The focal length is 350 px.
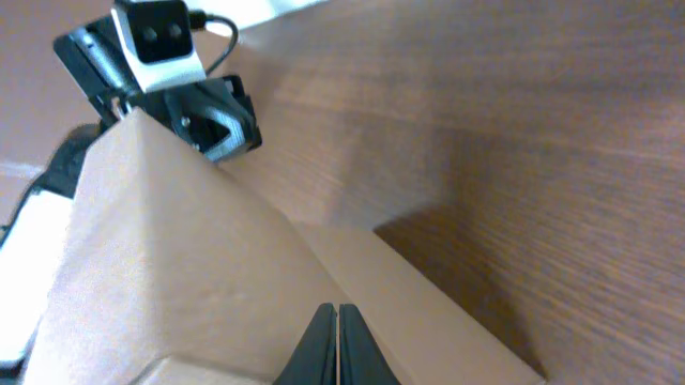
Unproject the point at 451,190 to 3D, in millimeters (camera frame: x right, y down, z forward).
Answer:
(90, 0, 280)

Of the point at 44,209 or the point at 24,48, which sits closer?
the point at 44,209

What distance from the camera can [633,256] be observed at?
18.2 centimetres

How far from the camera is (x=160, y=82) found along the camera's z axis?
0.866 ft

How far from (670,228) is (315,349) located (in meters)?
0.200

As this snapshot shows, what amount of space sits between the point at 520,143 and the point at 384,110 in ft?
0.496

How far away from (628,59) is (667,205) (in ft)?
0.277

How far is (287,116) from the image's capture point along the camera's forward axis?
21.28 inches

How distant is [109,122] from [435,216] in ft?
1.000

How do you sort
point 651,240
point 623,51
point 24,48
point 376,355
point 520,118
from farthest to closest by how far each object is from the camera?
point 24,48
point 520,118
point 623,51
point 651,240
point 376,355

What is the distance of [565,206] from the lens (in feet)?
0.690

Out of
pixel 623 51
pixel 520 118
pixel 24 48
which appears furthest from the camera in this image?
pixel 24 48

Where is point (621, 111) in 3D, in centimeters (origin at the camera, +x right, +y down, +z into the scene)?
(15.9, -4.5, 19.3)

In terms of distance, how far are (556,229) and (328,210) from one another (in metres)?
0.252

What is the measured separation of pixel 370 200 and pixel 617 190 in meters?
0.206

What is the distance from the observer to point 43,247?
318mm

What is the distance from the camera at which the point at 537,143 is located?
22.9cm

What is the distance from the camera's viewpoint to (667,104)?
0.178 metres

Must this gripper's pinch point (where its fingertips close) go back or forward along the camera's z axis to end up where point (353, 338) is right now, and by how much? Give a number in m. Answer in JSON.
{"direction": "back", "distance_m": 0.024}

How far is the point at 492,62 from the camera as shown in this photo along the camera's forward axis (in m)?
0.263

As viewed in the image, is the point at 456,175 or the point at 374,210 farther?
the point at 374,210

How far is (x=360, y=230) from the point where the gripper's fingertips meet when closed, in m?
0.253

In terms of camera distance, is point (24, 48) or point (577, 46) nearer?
point (577, 46)

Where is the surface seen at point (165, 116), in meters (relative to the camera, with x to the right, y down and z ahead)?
(-0.130, -0.056, 0.258)

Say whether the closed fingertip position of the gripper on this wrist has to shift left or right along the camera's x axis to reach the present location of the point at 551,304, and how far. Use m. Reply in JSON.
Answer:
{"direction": "right", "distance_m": 0.129}

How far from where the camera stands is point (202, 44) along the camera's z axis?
0.893m

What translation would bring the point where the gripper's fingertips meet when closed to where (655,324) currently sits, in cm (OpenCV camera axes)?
(15.7, 3.2, 7.6)
